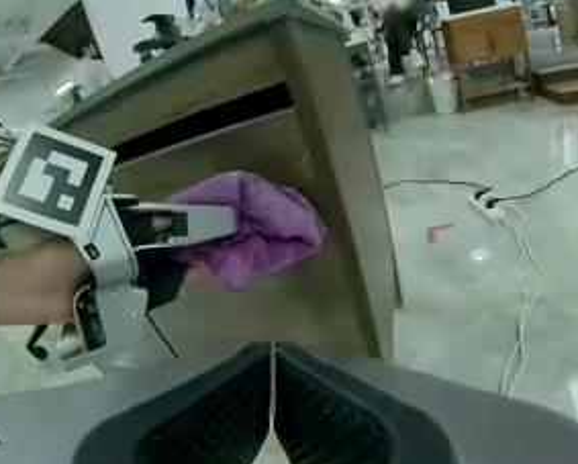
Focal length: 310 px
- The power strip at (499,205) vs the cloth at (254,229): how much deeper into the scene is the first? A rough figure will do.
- 0.8 meters
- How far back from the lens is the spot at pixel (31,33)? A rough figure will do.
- 3.0 meters
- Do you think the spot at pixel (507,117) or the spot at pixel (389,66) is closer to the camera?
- the spot at pixel (507,117)
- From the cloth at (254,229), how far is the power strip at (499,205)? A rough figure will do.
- 1.2 meters
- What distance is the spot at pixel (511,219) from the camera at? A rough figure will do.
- 1.0 meters
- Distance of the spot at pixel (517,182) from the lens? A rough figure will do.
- 1.2 meters
